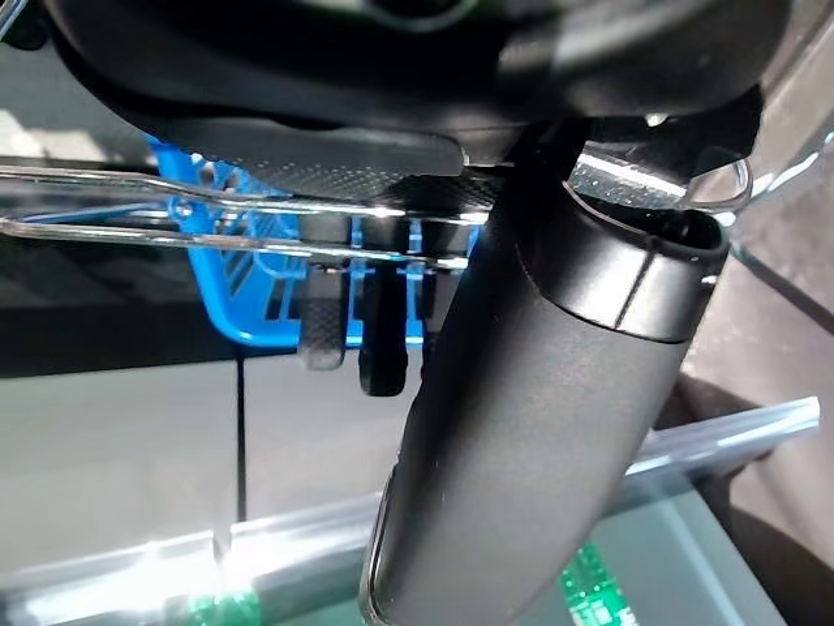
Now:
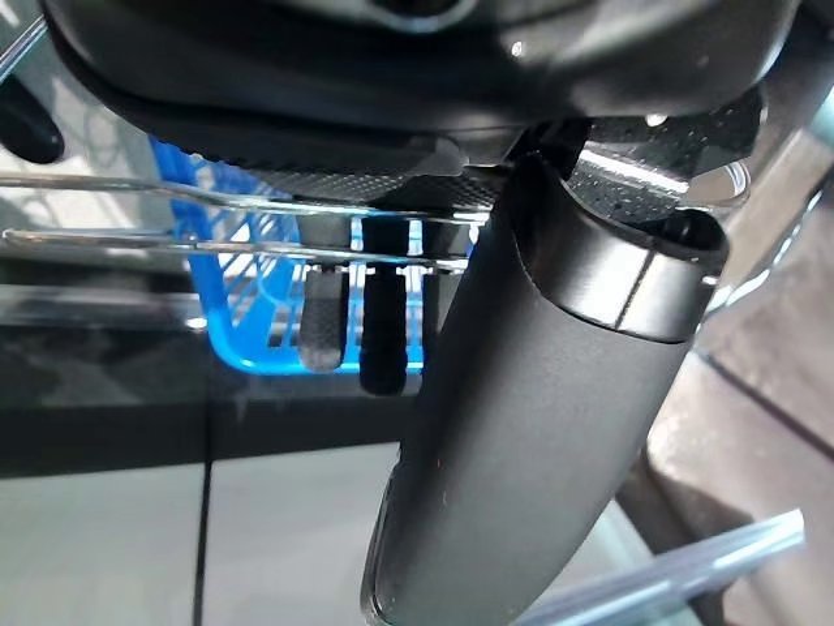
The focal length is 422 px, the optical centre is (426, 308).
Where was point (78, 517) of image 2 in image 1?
[125, 404]
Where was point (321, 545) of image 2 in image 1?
[345, 428]
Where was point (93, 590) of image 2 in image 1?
[145, 463]
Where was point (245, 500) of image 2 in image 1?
[274, 390]
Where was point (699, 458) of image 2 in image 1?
[719, 354]
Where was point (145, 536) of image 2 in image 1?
[186, 420]
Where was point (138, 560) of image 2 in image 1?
[182, 439]
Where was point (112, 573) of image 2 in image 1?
[160, 450]
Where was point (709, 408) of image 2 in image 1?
[735, 305]
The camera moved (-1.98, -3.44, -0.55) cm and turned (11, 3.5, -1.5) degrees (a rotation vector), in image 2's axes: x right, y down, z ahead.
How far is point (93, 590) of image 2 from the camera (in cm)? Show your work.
In image 1: (145, 463)
Lens distortion: small
With the camera's turn undone = (145, 463) rotated by (-11, -3.5, 1.5) degrees = (70, 564)
Shift in y = 564 - 590 = -26 px
Pixels from centre = 564 - 308 = 256 px
Depth = (focal length * move down - pixels from centre * move ahead) / shift = (422 * (-3.44) - 256 * (-0.55)) / (-26) = (-1451.68 - (-140.8)) / (-26) = -1310.88 / (-26) = 50.4 cm
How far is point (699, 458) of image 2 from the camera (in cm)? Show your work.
In image 1: (719, 354)
Lens distortion: small
With the camera's turn undone = (719, 354) rotated by (-11, -3.5, 1.5) degrees = (691, 443)
Shift in y = 443 - 458 = -15 px
Pixels from centre = 443 - 308 = 135 px
Depth = (focal length * move down - pixels from centre * move ahead) / shift = (422 * (-3.44) - 135 * (-0.55)) / (-15) = (-1451.68 - (-74.25)) / (-15) = -1377.43 / (-15) = 91.8 cm
